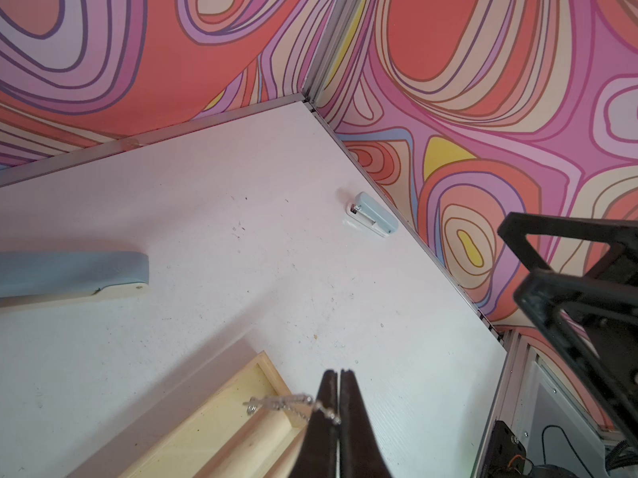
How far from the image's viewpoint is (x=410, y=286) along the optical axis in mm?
528

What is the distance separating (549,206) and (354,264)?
356 mm

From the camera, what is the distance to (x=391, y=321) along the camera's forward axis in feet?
1.57

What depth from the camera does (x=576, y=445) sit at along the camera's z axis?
1.735 feet

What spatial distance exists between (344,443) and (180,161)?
473mm

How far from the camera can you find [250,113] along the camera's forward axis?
561 mm

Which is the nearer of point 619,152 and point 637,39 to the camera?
point 637,39

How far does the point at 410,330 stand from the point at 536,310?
1.345ft

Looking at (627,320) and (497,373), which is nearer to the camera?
(627,320)

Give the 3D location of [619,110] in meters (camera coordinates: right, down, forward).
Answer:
(0.414, -0.165, 0.338)

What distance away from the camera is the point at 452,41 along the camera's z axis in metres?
0.44

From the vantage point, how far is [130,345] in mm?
326

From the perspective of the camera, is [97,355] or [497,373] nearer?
[97,355]

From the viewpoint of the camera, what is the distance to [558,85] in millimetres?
369

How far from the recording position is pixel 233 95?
0.53m

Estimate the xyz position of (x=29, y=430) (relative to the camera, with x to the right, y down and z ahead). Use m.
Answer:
(-0.270, 0.168, 0.271)

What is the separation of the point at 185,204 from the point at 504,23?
0.55 metres

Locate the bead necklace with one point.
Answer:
(281, 400)
